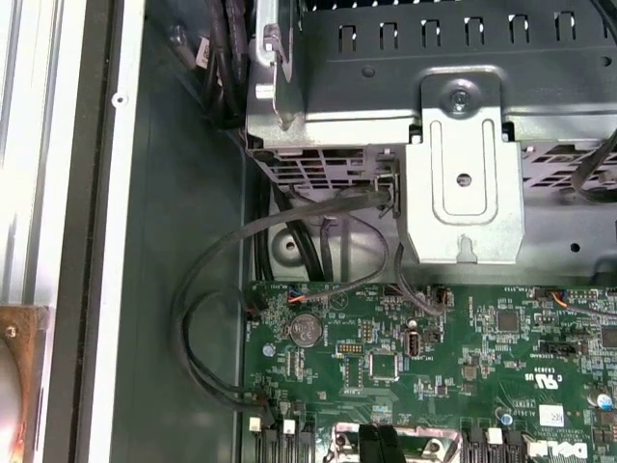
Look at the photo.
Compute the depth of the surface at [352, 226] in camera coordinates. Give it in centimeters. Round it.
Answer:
24 centimeters.
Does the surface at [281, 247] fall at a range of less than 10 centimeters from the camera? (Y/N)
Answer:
N.
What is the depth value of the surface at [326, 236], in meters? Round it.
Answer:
0.24 meters.
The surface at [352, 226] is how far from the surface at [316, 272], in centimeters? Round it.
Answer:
4 centimeters.
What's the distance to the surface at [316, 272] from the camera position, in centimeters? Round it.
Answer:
24 centimeters.
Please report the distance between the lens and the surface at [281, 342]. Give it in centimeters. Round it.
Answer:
23 centimeters.
